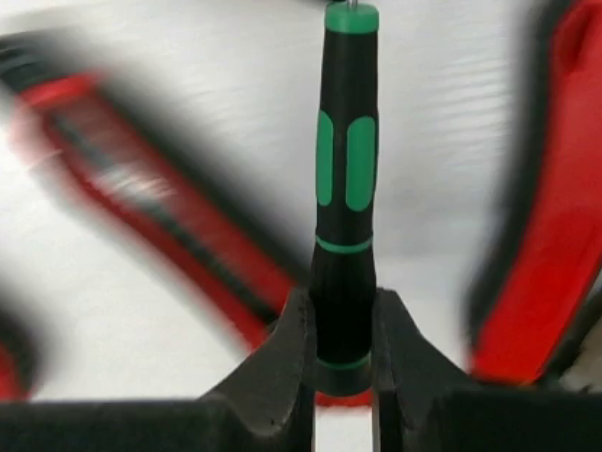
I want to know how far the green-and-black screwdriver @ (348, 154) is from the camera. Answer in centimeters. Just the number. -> 11
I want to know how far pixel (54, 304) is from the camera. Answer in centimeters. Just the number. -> 21
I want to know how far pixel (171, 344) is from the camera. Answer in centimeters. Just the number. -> 21
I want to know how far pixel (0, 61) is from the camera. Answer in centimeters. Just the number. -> 16
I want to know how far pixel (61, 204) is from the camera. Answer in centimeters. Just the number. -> 19
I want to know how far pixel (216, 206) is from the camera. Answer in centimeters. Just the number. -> 17
